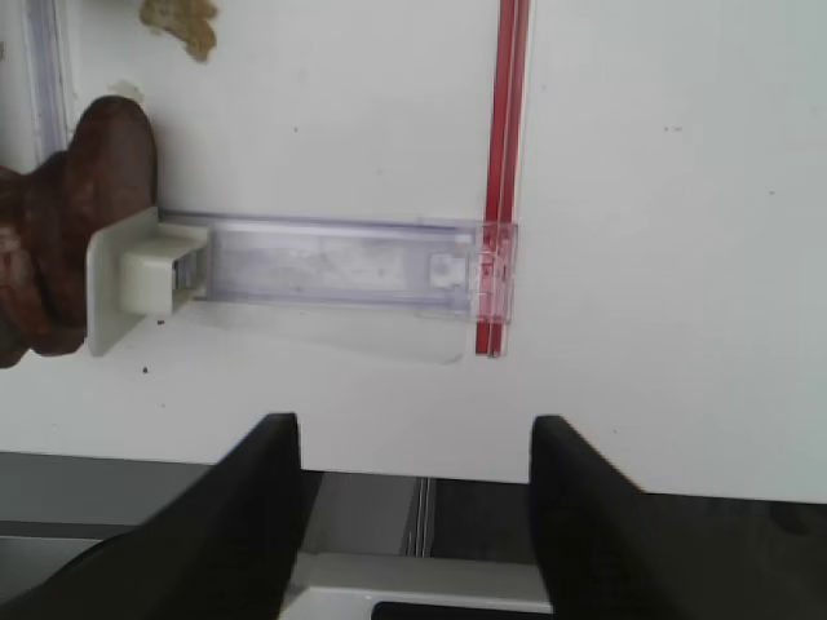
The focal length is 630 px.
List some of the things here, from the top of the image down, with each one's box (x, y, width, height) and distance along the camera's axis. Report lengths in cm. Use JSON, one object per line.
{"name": "red stick", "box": [476, 0, 54, 356], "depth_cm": 21.8}
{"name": "clear plastic slide box", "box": [162, 212, 355, 111], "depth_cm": 23.9}

